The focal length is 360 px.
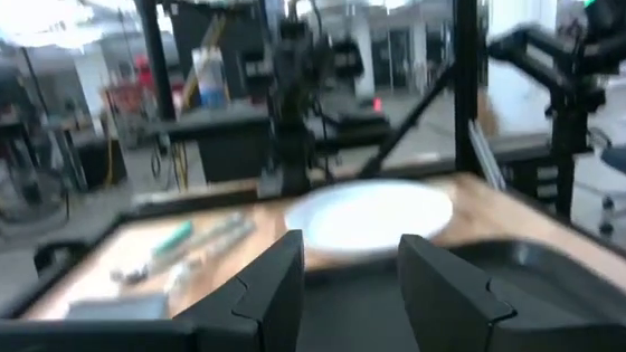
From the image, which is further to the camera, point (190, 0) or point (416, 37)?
point (416, 37)

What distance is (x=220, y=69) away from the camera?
1378 millimetres

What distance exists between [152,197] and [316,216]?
43.0cm

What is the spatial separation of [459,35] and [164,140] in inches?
34.39

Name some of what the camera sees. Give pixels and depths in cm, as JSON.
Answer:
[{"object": "tray", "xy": [528, 270], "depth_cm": 39.7}, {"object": "white plate", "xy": [371, 212], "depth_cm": 62.0}]

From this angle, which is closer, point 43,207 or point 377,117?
point 377,117

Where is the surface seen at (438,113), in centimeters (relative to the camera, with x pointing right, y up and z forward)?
(27.8, 13.8, 79.5)

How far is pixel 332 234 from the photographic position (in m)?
0.562

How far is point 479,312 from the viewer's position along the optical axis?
0.061m

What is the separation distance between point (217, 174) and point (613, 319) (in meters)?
1.571

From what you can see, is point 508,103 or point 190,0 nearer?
point 190,0

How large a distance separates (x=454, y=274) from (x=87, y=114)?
4677 mm

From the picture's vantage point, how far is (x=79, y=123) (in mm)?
3930

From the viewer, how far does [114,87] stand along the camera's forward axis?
160.21 inches

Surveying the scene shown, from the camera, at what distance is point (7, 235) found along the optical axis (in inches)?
122.84

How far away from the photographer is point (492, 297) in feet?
0.211

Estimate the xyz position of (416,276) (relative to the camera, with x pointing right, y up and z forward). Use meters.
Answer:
(0.026, -0.025, 0.088)

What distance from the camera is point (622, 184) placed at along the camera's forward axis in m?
2.372
